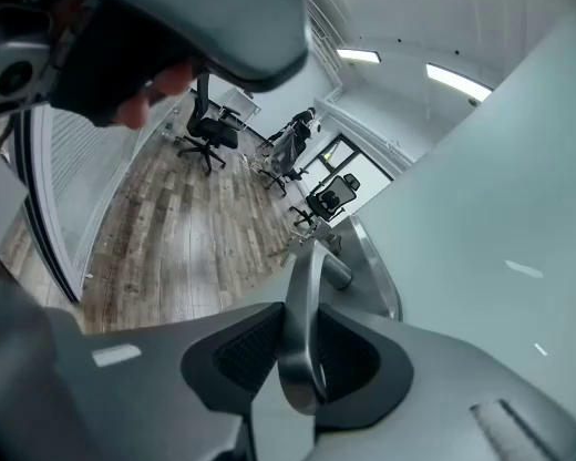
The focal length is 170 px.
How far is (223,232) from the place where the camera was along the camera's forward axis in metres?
1.432

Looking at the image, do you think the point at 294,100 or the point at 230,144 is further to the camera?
the point at 294,100

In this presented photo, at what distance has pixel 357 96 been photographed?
305.9 centimetres

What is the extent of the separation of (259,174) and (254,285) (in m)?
1.959

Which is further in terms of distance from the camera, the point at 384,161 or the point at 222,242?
the point at 384,161

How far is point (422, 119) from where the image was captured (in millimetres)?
2053

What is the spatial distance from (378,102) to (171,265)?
431.7cm

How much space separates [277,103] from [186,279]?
13.391 ft

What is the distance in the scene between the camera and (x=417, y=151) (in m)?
2.103

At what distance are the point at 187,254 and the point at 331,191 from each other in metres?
2.220

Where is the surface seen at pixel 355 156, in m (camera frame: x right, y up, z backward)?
(1.439, 1.593, -3.228)

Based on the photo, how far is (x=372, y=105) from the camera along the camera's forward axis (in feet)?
9.042

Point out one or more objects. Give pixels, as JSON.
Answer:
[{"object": "brushed-metal lever handle", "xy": [306, 273]}]

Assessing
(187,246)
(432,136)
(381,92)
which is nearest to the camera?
(187,246)

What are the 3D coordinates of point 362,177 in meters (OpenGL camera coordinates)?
(1.490, 1.050, -3.034)

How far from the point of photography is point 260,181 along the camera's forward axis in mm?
2588

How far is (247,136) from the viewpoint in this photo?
11.295 ft

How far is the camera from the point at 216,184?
1728 millimetres
